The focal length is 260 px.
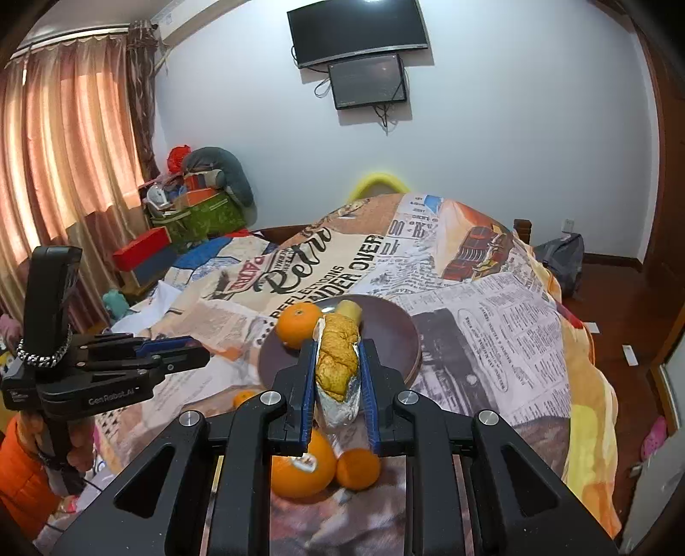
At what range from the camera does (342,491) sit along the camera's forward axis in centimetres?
17.0

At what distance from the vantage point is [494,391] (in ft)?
0.75

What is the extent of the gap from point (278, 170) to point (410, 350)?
160.2 cm

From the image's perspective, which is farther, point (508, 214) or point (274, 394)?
point (508, 214)

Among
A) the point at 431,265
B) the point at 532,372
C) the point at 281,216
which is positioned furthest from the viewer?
the point at 281,216

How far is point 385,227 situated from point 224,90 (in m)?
1.64

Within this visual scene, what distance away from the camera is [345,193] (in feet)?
5.11

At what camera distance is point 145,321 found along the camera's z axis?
2.289ft

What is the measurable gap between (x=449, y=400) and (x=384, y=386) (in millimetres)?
195

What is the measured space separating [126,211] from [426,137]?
196.3 cm

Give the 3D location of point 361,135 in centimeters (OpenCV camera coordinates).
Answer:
(15.3, -84.0, 132.8)

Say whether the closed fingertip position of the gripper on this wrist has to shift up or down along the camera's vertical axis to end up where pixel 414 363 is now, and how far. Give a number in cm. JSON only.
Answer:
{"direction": "down", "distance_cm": 4.6}

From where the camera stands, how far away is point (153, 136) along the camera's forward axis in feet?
5.11

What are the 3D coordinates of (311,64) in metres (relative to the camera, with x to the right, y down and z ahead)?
(-0.129, -1.208, 1.086)

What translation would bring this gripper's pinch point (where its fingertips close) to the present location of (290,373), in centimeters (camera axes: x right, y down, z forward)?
(-1.7, -0.5, -4.0)

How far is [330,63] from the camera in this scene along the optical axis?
1.07 meters

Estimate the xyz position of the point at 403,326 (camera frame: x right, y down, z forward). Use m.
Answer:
(0.084, 0.051, 0.311)

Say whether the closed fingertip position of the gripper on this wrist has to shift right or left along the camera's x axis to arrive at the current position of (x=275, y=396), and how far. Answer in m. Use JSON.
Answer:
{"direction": "left", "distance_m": 0.019}

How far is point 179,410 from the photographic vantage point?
24.9 cm

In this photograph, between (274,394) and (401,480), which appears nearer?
(274,394)

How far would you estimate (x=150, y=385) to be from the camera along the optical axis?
12.6 cm

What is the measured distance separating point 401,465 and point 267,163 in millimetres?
1756

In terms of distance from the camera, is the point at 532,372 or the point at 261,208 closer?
the point at 532,372

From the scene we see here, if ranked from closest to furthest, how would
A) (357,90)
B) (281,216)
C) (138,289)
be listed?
1. (138,289)
2. (357,90)
3. (281,216)

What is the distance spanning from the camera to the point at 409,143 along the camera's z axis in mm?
1277

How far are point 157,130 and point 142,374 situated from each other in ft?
7.90

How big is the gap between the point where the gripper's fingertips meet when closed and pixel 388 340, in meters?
0.19
